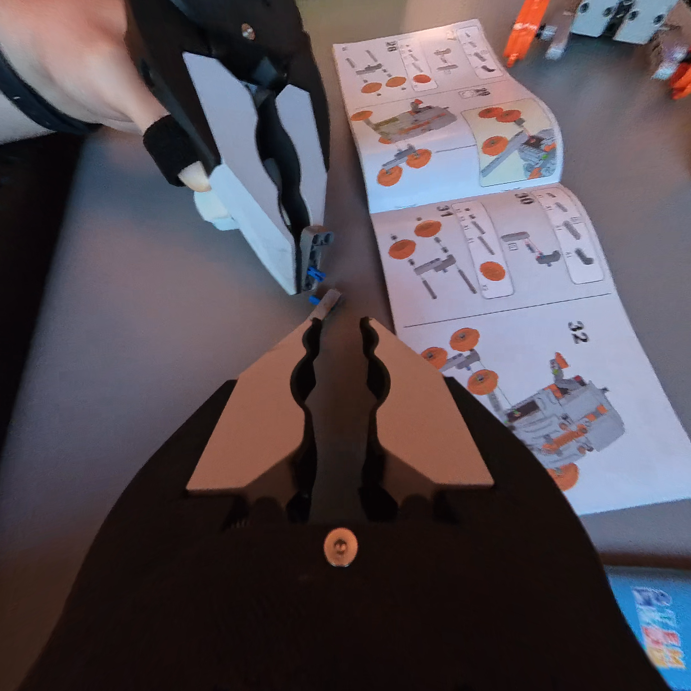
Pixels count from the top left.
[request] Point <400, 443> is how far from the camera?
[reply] approximately 0.073 m
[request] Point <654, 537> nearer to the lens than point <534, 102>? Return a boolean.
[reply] true
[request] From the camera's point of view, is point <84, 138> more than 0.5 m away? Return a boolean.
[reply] false
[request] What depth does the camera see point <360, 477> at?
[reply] approximately 0.143 m
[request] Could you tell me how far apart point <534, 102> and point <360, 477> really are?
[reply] approximately 0.260 m
